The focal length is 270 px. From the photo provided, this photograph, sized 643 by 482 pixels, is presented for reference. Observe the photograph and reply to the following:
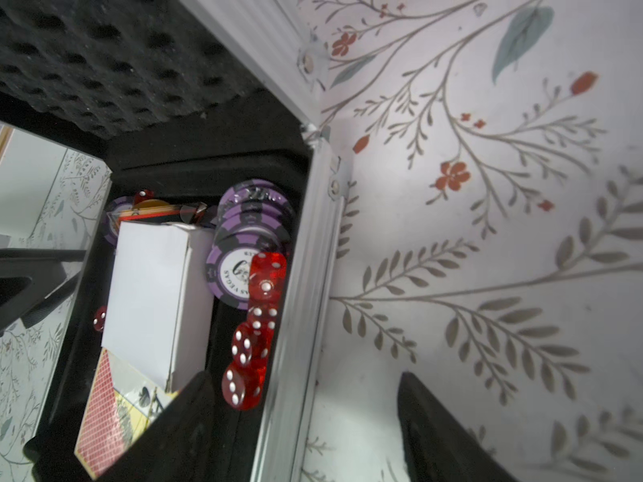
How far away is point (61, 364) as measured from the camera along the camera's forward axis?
7.31 inches

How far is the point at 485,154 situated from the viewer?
0.115 m

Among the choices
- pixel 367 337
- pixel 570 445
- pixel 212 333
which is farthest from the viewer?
pixel 212 333

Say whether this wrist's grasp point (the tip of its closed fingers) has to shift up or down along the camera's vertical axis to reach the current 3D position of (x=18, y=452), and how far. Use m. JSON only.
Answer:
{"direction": "down", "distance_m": 0.156}

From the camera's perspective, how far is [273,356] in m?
0.098

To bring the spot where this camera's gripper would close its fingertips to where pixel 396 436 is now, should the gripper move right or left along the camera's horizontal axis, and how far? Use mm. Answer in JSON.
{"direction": "right", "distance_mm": 34}

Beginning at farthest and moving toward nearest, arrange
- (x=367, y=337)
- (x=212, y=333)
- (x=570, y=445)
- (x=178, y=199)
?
(x=178, y=199) > (x=212, y=333) > (x=367, y=337) > (x=570, y=445)

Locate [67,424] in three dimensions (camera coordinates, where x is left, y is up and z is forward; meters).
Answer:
(0.178, -0.120, 0.179)

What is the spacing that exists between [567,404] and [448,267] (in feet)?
0.166

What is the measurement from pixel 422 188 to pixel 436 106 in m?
0.038

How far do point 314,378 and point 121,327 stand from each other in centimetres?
12.0

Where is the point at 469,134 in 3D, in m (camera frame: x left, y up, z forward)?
(-0.063, 0.043, 0.120)

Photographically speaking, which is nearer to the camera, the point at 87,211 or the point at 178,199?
the point at 178,199

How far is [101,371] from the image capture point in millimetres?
166

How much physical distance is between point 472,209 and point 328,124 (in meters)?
0.089

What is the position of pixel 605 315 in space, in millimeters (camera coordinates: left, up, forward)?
(-87, -21, 89)

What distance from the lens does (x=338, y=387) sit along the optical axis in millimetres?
122

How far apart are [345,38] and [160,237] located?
0.157 metres

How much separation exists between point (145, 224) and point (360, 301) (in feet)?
0.425

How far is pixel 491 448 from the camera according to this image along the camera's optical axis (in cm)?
9.5

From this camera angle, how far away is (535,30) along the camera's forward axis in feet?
0.380

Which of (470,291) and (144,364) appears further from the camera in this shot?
(144,364)

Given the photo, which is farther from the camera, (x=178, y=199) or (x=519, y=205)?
(x=178, y=199)

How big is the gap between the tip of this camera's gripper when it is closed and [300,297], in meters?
0.032

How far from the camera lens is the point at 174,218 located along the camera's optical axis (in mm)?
171

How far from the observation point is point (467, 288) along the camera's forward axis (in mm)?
108

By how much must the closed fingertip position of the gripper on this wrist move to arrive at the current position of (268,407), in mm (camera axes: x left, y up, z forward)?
(14, -6, -1)
